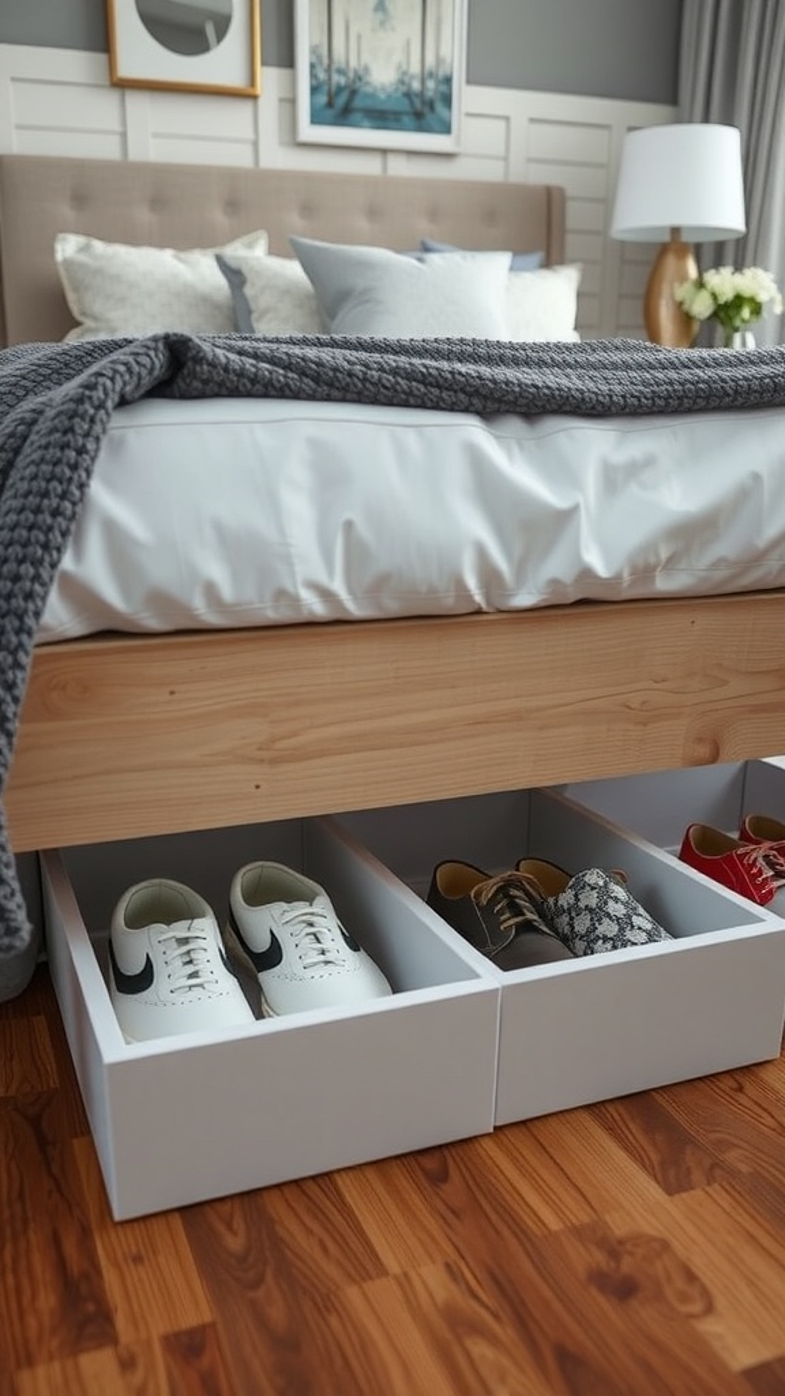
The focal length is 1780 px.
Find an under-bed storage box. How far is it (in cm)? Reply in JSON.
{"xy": [281, 1059], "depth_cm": 198.8}
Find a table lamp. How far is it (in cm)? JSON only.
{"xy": [678, 211], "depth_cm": 431.3}
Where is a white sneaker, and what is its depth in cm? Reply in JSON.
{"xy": [171, 965], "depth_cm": 216.6}
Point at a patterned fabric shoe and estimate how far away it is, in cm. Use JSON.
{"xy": [592, 908], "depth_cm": 232.6}
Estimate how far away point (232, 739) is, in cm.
212.9
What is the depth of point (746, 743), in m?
2.41
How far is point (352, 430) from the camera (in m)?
2.11
